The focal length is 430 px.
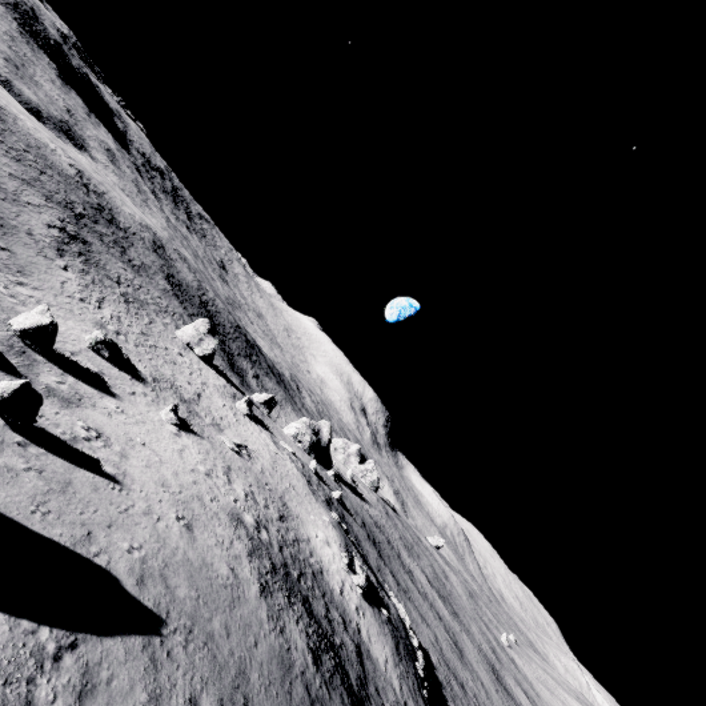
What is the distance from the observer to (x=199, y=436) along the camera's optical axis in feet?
106

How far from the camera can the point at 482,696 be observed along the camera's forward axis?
2180 inches

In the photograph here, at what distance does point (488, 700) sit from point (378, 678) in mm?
46539

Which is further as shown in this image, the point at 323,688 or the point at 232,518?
the point at 232,518

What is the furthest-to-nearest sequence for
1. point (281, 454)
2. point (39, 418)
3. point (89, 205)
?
point (89, 205), point (281, 454), point (39, 418)

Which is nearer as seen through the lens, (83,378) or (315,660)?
(315,660)

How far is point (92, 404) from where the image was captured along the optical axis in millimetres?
22065

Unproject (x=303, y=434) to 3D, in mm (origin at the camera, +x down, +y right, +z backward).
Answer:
(14428, -8843, -72491)

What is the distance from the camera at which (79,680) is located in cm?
803

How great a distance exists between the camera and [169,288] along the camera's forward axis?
78.7 m

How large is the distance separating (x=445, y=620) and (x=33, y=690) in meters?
79.3

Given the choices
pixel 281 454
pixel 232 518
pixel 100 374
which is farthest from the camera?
pixel 281 454

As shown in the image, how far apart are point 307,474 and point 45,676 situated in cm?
4550

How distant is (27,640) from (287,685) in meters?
9.48

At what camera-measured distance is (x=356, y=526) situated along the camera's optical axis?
57.7m

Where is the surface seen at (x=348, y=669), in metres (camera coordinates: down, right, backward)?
(15.92, -0.28, -20.39)

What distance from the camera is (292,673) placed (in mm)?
14988

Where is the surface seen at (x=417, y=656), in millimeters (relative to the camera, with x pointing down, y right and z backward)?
(27228, 5680, -36727)

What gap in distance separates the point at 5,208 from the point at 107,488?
39.8m

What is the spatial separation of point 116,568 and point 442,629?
67139 millimetres

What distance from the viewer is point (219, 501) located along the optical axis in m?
23.0

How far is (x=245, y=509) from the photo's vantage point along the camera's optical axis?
25.5 m

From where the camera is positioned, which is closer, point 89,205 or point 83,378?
point 83,378
